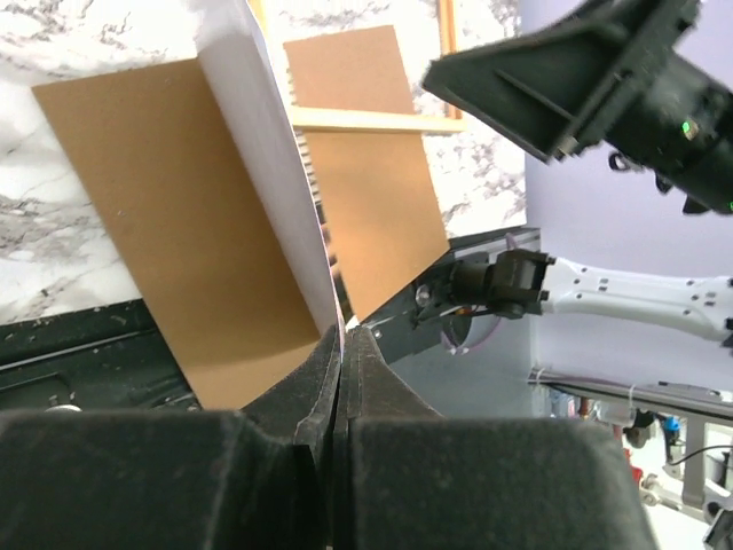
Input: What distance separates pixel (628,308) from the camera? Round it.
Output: approx. 0.52 meters
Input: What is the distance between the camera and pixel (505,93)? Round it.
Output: approx. 0.23 meters
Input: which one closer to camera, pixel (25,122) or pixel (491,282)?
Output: pixel (25,122)
